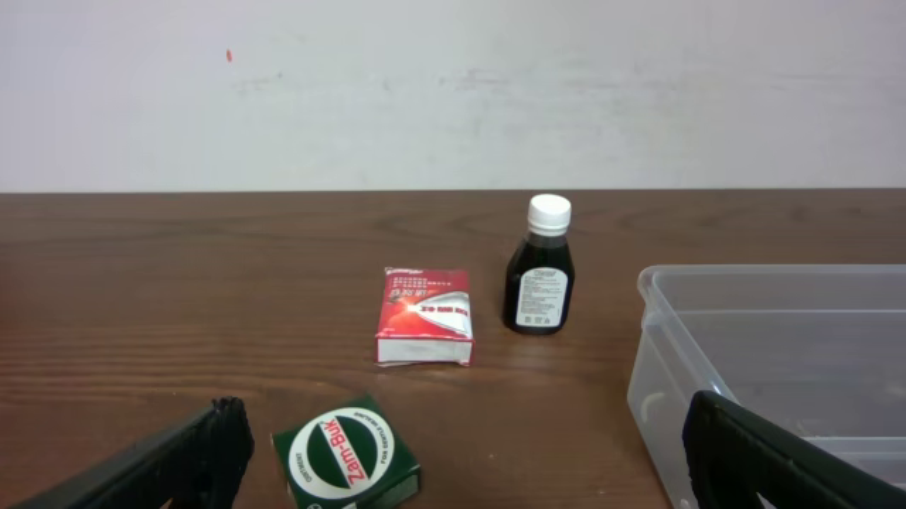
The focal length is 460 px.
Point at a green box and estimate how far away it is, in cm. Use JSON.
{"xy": [347, 460], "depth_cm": 24.2}
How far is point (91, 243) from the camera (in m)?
0.470
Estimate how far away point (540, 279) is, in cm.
34.5
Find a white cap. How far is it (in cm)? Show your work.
Position in the image: (548, 205)
Endpoints: (528, 214), (569, 214)
Span in pixels = 569 - 528 = 41 px
Actual span: about 2.9 cm
Depth = focal length * actual span / span in pixels = 460 * 2.9 / 41 = 32.5 cm
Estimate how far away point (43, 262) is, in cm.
43.7
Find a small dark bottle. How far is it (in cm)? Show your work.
Position in the image: (540, 269)
Endpoints: (530, 334), (553, 195)
Span in pixels = sqrt((553 - 530)^2 + (334 - 195)^2) = 141 px
Actual span: about 11.4 cm
Depth = focal length * actual span / span in pixels = 460 * 11.4 / 141 = 37.2 cm
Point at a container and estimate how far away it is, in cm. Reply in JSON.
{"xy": [775, 334], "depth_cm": 29.7}
